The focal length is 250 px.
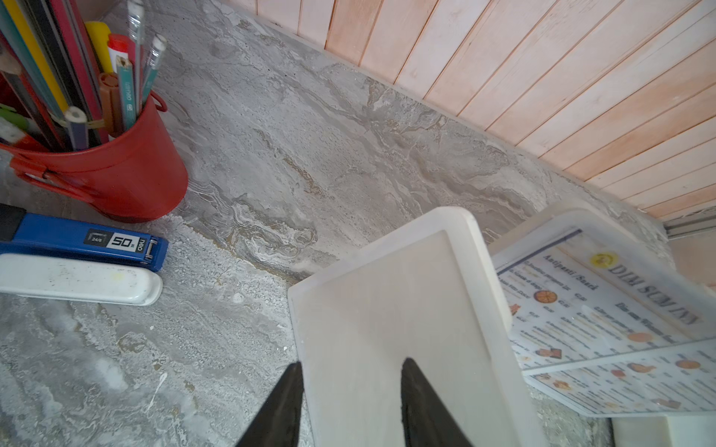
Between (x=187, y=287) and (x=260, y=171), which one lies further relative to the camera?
(x=260, y=171)

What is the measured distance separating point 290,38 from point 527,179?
47.3 cm

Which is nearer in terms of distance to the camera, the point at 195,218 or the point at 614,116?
the point at 195,218

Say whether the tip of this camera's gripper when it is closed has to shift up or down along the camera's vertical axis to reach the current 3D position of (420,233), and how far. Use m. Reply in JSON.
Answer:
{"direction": "up", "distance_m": 0.048}

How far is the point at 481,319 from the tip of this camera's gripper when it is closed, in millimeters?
55

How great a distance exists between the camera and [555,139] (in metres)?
0.488

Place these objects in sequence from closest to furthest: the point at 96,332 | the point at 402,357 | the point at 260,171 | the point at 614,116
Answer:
the point at 402,357
the point at 96,332
the point at 260,171
the point at 614,116

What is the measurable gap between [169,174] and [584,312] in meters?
0.373

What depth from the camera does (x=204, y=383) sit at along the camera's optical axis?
23.5 cm

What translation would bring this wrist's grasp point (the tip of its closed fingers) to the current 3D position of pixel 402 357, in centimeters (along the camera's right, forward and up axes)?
(2.6, 3.5, -1.2)

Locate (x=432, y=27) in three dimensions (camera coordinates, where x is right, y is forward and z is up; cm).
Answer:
(12.0, 37.1, 27.9)

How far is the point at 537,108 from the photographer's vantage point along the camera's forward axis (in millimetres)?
446

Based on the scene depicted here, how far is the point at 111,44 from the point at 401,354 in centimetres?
25.3

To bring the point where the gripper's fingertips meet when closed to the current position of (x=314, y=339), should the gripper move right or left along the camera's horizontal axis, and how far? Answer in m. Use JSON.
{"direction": "left", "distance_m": 0.032}

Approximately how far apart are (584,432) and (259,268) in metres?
0.485

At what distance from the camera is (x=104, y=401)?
21.1 cm

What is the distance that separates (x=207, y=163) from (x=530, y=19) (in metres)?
0.463

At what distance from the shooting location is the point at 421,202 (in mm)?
377

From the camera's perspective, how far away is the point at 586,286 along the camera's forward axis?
6.99 inches

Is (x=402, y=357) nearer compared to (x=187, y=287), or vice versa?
(x=402, y=357)

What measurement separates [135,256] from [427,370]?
251mm

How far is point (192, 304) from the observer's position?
0.251m

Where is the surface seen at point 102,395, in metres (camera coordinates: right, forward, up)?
(-0.211, 0.211, -0.132)

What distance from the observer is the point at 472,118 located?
1.598ft

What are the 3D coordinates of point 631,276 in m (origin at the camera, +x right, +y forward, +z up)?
(0.179, 0.160, -0.028)

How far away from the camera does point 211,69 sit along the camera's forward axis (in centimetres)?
33.6

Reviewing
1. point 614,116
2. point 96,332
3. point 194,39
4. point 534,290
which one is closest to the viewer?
point 534,290
